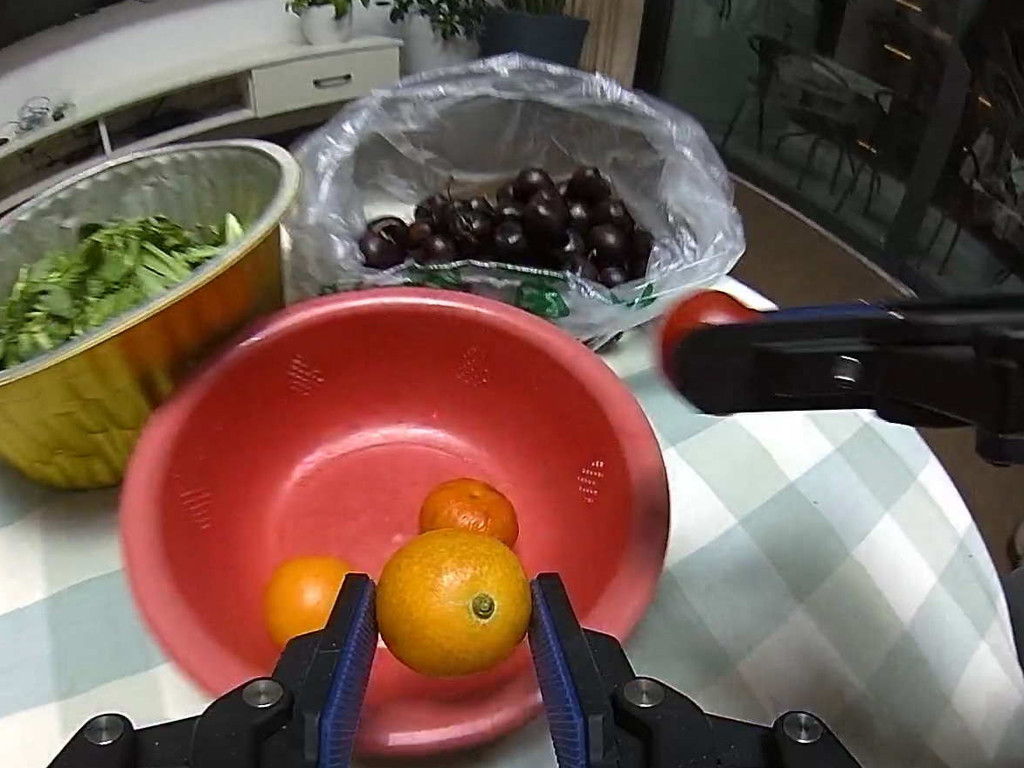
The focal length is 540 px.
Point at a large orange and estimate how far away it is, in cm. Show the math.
Location: (455, 593)
Opposite edges: (377, 609), (530, 595)
Size in pixels = sqrt((530 - 377)^2 + (609 - 595)^2) = 154 px
Physical size: about 3.3 cm
Distance = focal length * physical size / size in pixels = 540 * 3.3 / 154 = 11.6 cm
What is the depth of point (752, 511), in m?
0.242
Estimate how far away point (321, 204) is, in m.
0.244
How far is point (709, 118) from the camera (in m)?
2.046
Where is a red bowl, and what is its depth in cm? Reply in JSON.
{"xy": [309, 443], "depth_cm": 24.8}
